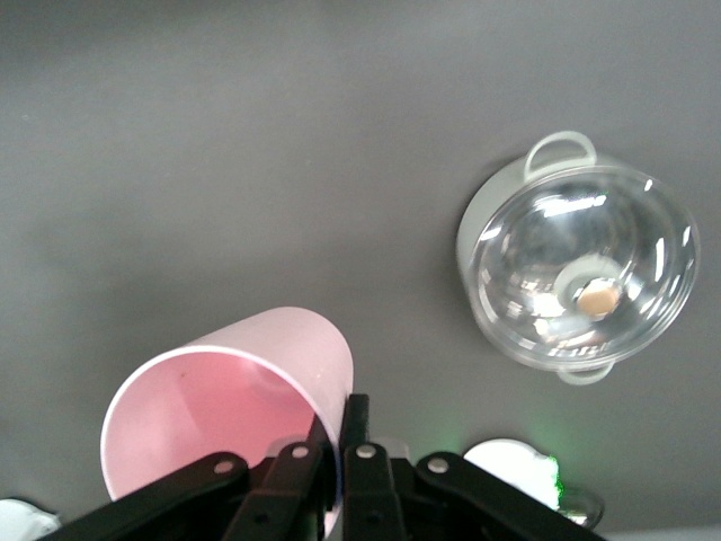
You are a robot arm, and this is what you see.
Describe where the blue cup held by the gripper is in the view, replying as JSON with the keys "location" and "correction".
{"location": "lower left of centre", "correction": "the cup is pink, not blue"}
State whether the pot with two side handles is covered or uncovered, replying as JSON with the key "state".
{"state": "covered"}
Would the surface at (415, 145) be farther from the viewpoint than the surface at (443, 335)? Write 1 for yes and 0 for no.
0
How far from the camera would you say the surface at (162, 200) is?
62.6 cm.
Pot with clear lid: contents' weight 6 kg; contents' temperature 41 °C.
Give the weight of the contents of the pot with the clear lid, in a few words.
6 kg
Of the two, the dark table at pixel (282, 147) and the spot at pixel (580, 271), which is closest to the camera?
The spot at pixel (580, 271).
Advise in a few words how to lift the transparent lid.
Grip its central knob and lift gently.
